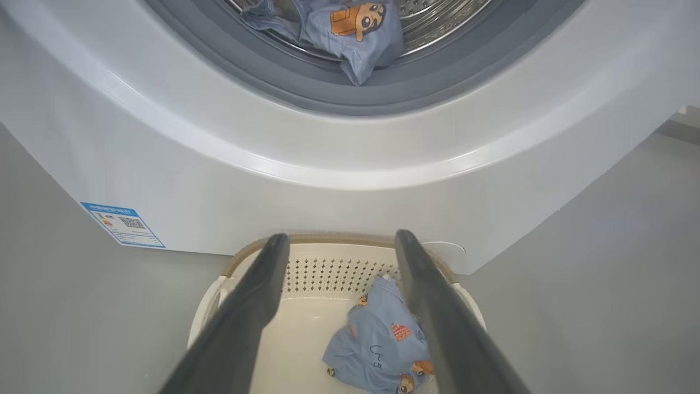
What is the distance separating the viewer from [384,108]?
0.238 metres

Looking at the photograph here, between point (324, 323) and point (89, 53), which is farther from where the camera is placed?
point (324, 323)

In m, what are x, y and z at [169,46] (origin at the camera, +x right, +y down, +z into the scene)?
(-0.139, -0.112, 0.207)

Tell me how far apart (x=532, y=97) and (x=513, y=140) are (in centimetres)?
4.1

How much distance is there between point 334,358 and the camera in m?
0.367

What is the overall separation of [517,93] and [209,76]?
255 millimetres

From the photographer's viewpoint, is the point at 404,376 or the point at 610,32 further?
the point at 404,376

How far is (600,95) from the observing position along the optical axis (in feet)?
0.689

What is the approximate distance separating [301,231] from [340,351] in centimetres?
17.2

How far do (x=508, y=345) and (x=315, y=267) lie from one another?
0.283 meters

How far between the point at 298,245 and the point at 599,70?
1.164 feet

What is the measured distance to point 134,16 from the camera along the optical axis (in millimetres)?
190

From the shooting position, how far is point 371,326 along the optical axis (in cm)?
34.6

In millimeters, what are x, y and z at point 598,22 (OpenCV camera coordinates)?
(171, -114, 174)

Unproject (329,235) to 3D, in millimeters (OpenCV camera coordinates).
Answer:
(-25, 63, 375)

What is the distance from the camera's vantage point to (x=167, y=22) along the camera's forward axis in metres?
0.198

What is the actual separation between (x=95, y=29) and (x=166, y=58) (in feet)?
0.162

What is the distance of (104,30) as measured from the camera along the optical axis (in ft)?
0.629

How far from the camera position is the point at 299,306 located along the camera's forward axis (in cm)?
42.2

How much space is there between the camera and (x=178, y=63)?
0.707 feet
